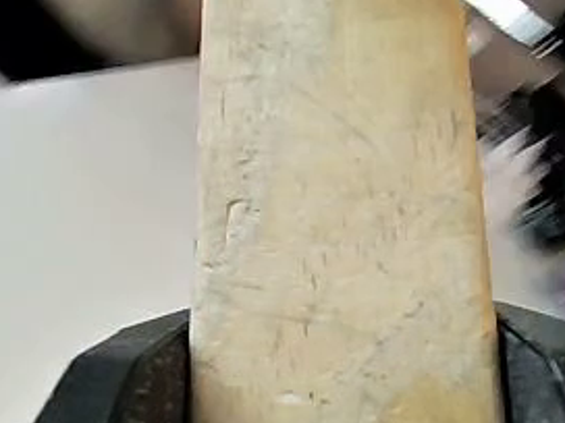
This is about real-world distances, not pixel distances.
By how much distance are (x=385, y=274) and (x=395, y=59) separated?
0.110ft

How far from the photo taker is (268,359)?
0.082m

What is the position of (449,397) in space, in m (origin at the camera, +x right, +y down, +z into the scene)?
(0.021, 0.024, 0.077)

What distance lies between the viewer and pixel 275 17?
101 millimetres

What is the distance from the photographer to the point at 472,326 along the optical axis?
81 mm

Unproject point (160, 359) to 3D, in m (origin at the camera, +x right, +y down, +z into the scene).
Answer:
(-0.015, 0.018, 0.076)

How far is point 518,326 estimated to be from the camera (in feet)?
0.260

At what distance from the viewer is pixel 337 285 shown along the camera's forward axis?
3.35 inches

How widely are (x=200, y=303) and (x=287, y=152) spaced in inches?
1.00

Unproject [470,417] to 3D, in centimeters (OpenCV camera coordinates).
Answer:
(2.4, 2.6, 7.6)

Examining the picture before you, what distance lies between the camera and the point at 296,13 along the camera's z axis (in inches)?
3.95

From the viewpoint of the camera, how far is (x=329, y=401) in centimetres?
7.9

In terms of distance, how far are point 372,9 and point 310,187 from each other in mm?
30

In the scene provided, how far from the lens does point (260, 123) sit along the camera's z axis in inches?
3.75

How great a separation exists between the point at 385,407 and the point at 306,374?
0.036 feet

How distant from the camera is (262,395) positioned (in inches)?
3.16
